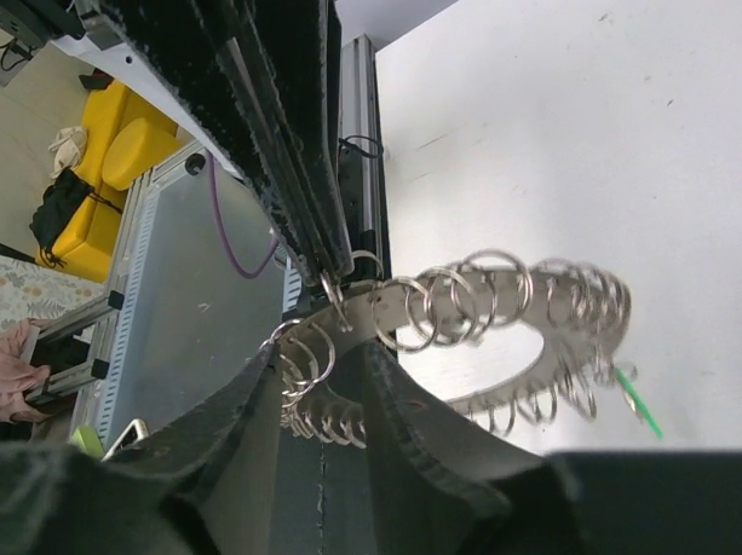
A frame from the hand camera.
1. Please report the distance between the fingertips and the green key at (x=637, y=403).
approx. 296 millimeters
